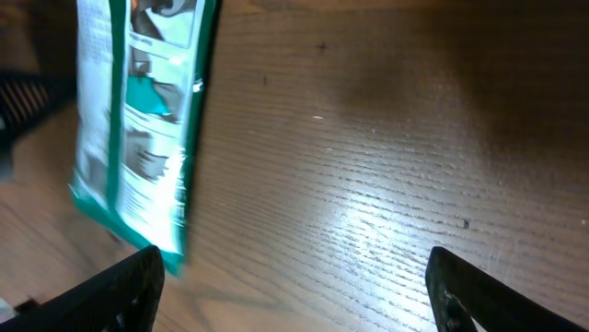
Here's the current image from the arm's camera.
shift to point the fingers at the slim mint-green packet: left: 99 millimetres, up: 66 millimetres
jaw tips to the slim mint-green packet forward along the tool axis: 142 millimetres
